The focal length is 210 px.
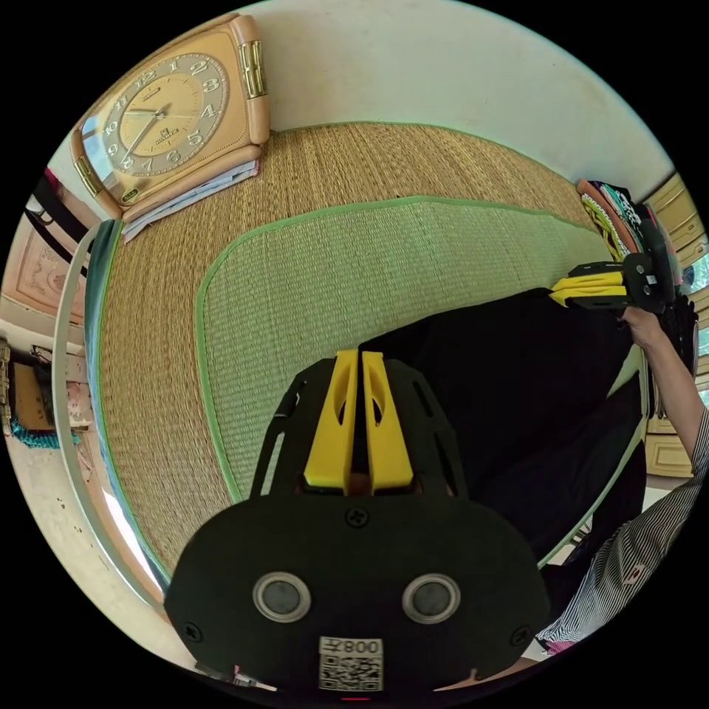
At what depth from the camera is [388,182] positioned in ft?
0.867

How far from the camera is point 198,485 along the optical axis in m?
0.202

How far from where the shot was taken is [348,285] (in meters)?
0.242

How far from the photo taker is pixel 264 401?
221 millimetres

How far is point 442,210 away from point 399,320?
0.692 feet

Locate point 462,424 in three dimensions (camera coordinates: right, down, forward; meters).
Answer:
(0.123, 0.074, 0.222)

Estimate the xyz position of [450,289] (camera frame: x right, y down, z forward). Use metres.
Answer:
(0.121, -0.095, 0.252)

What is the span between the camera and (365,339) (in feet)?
0.777

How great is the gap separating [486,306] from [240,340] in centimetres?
32.1

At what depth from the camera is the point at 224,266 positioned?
234 millimetres

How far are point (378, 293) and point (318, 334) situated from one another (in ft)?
0.286

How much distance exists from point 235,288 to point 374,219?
20.9 cm

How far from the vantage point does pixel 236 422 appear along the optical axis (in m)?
0.215

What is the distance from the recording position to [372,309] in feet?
0.790

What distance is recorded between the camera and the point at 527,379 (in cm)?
23.4

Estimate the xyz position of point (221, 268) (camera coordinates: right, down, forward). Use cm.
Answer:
(-18.8, -12.8, 23.3)

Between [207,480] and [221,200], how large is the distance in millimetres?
434

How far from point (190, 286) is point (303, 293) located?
6.90 inches
